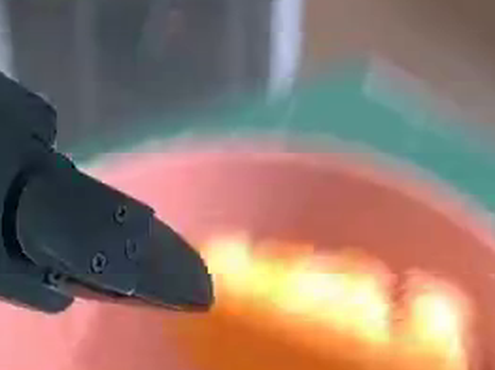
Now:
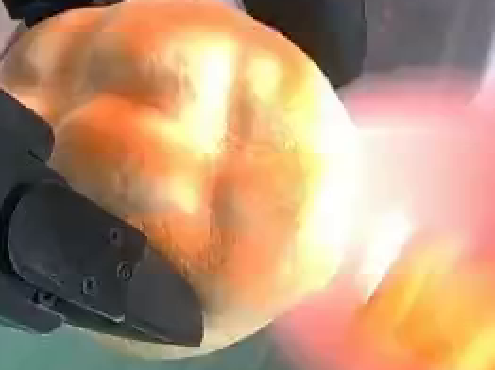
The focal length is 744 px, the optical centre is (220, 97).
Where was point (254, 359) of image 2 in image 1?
out of view
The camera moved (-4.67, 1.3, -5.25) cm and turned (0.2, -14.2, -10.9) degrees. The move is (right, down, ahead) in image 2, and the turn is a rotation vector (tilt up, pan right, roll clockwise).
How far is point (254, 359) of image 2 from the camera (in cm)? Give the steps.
Same point in image 1: out of view, so can't triangulate
Depth by eye ≈ 35.7 cm
